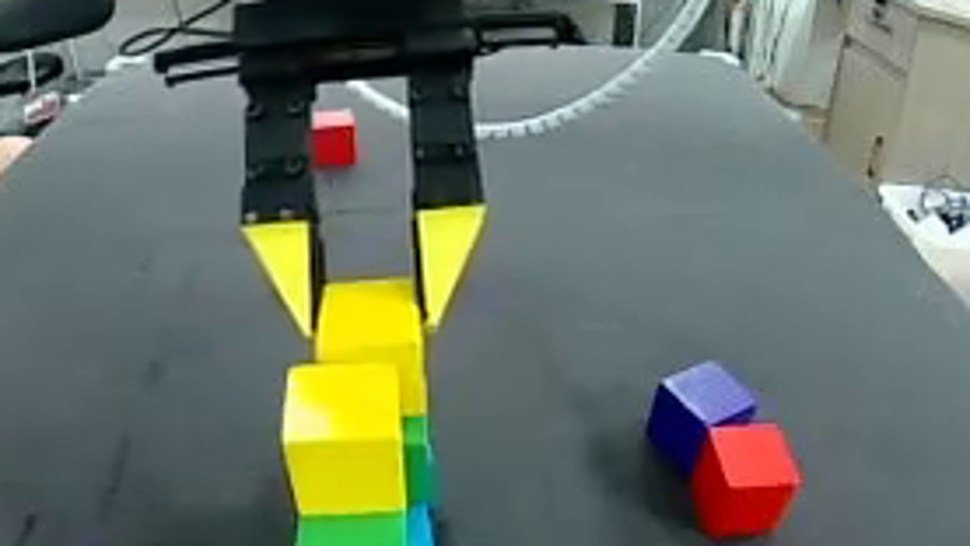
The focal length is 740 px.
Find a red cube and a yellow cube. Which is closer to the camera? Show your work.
Red cube: at (747, 470), depth ≈ 24.5 cm
Yellow cube: at (341, 407), depth ≈ 19.3 cm
Depths: 19.3 < 24.5
Answer: yellow cube
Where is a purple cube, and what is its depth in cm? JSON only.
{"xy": [702, 400], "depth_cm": 27.4}
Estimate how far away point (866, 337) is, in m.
0.352
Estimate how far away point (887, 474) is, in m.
0.275
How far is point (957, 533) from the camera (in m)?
0.245
